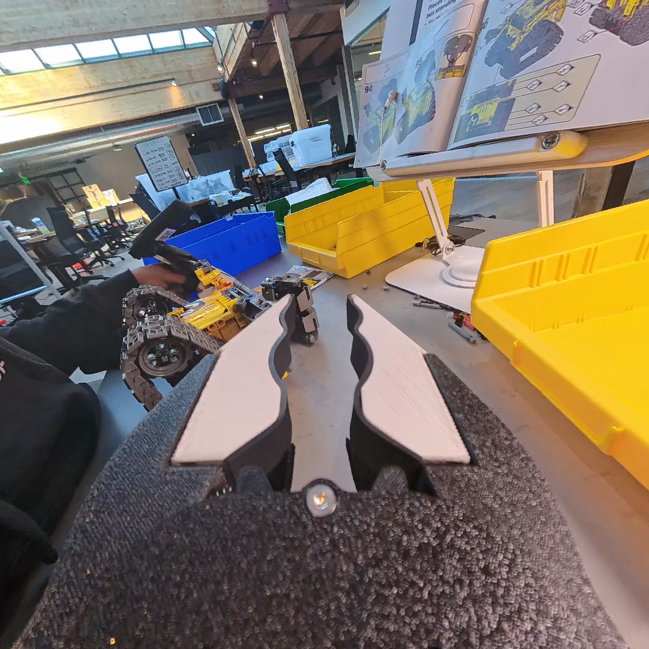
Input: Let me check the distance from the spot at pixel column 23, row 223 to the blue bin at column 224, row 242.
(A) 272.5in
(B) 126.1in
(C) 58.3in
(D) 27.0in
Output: (A) 272.5in
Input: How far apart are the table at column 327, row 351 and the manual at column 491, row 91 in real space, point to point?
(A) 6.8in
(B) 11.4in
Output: (B) 11.4in
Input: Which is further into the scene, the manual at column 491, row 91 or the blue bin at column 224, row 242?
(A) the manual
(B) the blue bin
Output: (B) the blue bin
